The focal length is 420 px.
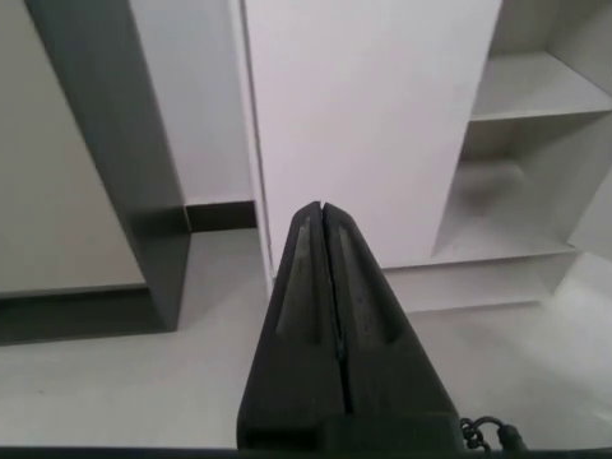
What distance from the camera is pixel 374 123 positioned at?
0.457 meters

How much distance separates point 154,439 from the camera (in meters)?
0.562

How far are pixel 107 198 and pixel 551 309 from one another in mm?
706

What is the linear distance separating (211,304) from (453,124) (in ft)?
1.570

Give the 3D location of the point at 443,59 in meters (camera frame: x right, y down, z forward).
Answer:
(0.134, -0.167, 0.417)

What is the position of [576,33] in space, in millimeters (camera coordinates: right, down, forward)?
(379, -274, 601)

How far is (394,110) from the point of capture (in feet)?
1.472

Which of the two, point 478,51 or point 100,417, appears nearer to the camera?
point 478,51

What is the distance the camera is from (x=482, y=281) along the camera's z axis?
2.380 ft

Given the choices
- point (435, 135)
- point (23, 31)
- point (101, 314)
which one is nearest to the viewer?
point (23, 31)

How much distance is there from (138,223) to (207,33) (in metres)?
0.294

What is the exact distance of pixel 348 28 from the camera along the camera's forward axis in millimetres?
385

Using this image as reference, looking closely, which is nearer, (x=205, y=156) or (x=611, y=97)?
(x=611, y=97)

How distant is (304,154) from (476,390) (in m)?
0.431

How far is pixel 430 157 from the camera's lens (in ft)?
1.626

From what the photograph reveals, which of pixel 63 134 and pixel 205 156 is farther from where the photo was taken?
pixel 205 156

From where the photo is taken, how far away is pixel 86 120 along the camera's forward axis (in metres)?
0.427

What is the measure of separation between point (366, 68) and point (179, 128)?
403mm

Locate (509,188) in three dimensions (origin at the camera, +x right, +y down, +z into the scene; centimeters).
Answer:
(34.4, -7.0, 72.3)

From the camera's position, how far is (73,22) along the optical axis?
0.414m

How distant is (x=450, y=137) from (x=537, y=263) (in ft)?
1.214

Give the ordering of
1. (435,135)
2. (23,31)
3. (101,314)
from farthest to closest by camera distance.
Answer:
1. (101,314)
2. (435,135)
3. (23,31)

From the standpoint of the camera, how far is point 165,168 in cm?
70.2
